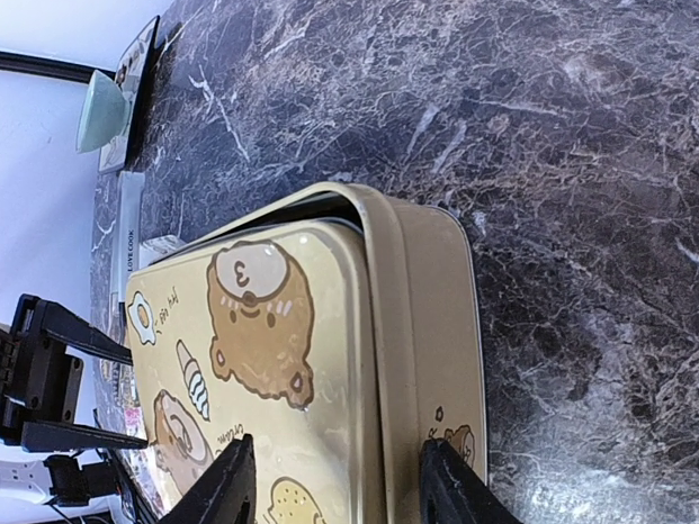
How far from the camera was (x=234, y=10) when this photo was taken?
271 millimetres

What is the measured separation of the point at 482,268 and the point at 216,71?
0.887ft

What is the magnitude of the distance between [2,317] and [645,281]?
88.9cm

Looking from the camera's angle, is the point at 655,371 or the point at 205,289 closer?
the point at 655,371

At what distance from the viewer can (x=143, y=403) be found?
0.20 m

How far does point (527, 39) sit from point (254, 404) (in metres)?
0.16

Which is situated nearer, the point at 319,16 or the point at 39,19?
the point at 319,16

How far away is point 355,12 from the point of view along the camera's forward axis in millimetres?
177

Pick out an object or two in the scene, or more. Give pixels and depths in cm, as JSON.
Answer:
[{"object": "pale green bowl", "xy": [100, 110], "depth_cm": 39.2}]

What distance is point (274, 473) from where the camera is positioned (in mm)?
114

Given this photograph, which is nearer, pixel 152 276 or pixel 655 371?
pixel 655 371

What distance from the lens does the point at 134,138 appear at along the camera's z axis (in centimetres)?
44.3

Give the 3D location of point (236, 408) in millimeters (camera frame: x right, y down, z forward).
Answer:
(-40, 53, 128)

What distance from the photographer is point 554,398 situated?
111 mm

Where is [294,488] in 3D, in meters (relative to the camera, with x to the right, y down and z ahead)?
(-0.017, 0.072, 0.107)

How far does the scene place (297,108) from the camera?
0.20 metres

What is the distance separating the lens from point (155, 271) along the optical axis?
171 millimetres

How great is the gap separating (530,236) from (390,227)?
2.14 inches
